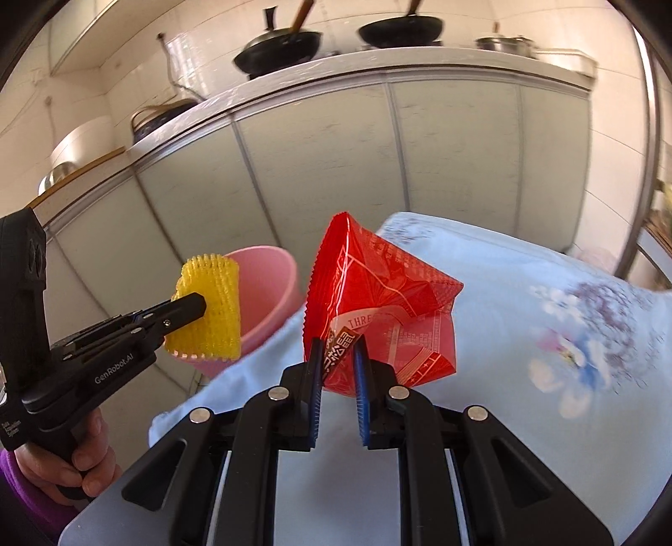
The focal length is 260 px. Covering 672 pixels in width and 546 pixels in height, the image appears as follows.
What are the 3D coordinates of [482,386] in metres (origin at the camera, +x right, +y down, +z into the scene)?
(0.119, 0.090, 0.174)

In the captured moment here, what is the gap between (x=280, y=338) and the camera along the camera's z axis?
0.255m

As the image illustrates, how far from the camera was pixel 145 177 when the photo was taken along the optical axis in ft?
1.979

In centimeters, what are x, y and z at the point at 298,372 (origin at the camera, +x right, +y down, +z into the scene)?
(-1.4, 3.5, 9.0)

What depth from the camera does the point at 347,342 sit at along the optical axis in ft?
0.336

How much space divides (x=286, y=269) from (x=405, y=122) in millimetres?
481

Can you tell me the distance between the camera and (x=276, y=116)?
1.779 ft

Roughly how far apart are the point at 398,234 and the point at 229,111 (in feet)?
1.780

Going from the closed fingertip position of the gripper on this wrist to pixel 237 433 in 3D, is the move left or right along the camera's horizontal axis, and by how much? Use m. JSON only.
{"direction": "left", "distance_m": 0.027}

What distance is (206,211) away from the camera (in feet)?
2.290

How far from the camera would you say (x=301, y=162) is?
624 millimetres

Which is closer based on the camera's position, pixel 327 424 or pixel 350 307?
pixel 350 307

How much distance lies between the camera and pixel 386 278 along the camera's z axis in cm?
10.9

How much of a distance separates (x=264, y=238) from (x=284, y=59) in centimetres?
60.9

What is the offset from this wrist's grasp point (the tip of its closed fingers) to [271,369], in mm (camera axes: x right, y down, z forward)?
(-65, 53, 104)

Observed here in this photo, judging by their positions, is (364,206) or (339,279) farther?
(364,206)

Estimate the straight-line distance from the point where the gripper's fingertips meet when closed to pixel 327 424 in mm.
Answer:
99

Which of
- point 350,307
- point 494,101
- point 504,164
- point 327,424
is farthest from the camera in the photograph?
point 504,164

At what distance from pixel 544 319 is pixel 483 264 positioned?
101 millimetres

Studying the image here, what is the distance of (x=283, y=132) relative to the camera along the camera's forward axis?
56.9cm

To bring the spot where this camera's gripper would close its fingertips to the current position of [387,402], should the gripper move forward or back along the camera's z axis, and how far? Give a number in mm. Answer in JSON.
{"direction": "back", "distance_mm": 56}

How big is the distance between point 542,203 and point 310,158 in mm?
792

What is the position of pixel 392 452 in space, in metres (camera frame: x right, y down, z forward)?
(0.041, 0.129, 0.155)

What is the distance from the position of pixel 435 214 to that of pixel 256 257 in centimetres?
54.5

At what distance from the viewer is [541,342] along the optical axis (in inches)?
7.13

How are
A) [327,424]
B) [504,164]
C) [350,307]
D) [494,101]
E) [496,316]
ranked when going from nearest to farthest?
[350,307], [327,424], [496,316], [494,101], [504,164]

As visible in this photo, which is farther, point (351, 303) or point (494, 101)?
point (494, 101)
